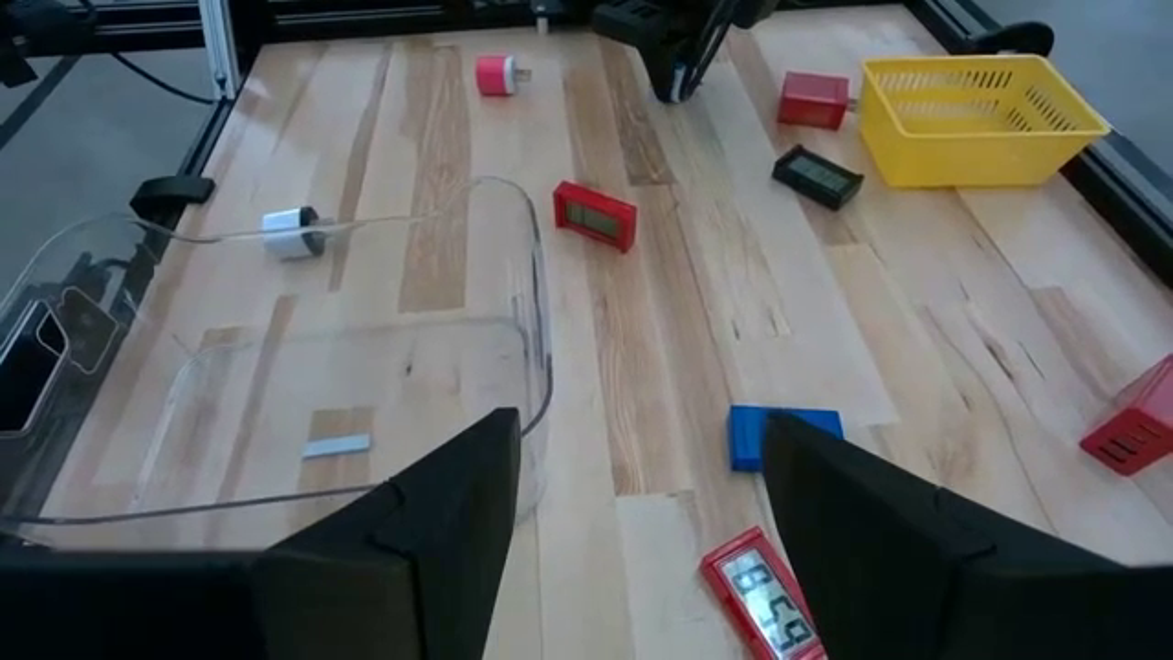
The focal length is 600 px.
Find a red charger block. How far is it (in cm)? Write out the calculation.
Pixel: (812, 107)
Edge pixels: (782, 96), (847, 104)
Size in the image = sqrt((847 - 782)^2 + (104 - 96)^2) = 65 px
Real size: about 5.6 cm
Depth = focal length * real size / size in the image = 600 * 5.6 / 65 = 51.7 cm
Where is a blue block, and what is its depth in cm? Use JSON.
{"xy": [746, 415], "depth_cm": 34.2}
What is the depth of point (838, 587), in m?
0.080
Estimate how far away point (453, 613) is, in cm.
7.1
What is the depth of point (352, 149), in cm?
53.1
